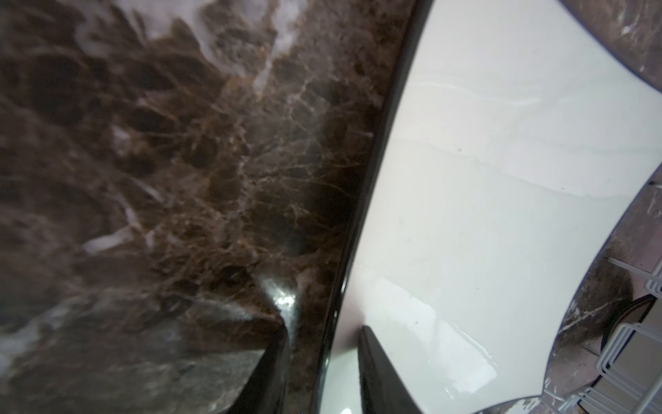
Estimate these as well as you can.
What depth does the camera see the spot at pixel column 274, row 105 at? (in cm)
7 cm
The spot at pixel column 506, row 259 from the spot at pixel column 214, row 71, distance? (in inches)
6 in
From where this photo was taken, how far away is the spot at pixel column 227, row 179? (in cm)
7 cm
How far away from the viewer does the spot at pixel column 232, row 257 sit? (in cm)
8 cm
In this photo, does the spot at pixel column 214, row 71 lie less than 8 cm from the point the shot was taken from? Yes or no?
yes
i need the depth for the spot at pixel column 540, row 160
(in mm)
109 mm
